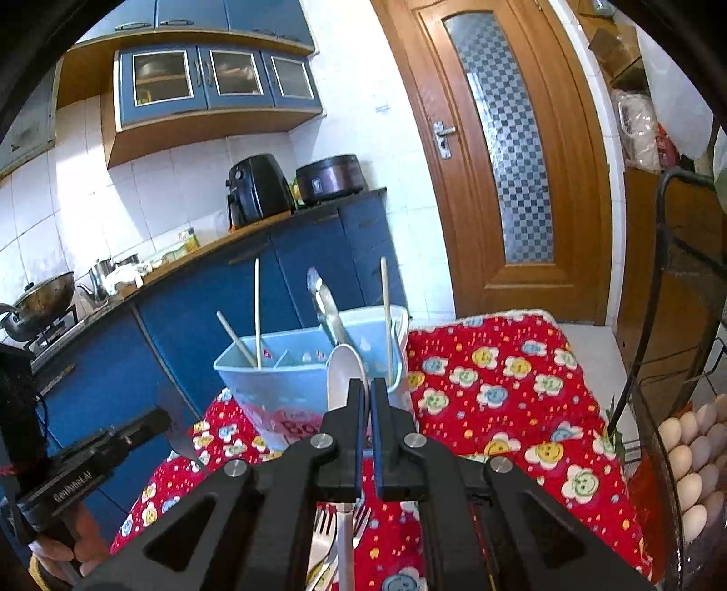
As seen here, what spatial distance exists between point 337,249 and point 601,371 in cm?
124.7

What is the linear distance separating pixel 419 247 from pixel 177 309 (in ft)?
3.918

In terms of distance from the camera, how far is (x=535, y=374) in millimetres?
302

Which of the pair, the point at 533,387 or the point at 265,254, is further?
the point at 265,254

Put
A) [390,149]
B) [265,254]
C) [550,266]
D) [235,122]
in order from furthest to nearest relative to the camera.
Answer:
[390,149], [550,266], [235,122], [265,254]

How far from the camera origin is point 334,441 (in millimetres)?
77

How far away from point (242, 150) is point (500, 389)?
153.1 cm

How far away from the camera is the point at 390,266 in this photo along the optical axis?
4.801 ft

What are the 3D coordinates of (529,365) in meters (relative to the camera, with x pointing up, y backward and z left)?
(-0.066, -0.319, -0.219)

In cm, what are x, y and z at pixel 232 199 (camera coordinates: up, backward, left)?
(46.1, -94.7, 52.4)

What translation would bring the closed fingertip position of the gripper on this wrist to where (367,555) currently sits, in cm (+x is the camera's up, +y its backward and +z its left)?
(-16.7, -4.2, -0.1)

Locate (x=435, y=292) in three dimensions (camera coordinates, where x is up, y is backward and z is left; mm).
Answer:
(132, -1528, -395)

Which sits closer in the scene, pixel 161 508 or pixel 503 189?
pixel 161 508

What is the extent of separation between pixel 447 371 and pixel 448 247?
1080 millimetres

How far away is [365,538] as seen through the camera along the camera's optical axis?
0.617ft

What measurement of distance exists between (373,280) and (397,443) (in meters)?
1.273

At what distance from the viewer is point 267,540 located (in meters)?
0.041

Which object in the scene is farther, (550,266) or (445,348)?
(550,266)

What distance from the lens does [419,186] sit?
1260 millimetres

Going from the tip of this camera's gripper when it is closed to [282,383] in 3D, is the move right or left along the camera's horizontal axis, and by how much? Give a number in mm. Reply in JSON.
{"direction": "left", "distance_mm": 73}

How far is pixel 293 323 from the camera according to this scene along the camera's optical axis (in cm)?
92.0

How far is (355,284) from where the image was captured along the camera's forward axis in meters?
1.214

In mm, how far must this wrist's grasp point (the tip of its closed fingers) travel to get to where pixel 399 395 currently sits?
115

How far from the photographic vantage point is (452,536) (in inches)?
1.65

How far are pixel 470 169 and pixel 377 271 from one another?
0.672 m

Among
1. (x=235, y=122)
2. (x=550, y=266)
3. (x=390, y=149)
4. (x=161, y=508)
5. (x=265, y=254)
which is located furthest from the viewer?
(x=390, y=149)

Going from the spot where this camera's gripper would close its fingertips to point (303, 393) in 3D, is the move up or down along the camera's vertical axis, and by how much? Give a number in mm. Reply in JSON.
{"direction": "down", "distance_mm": 31}
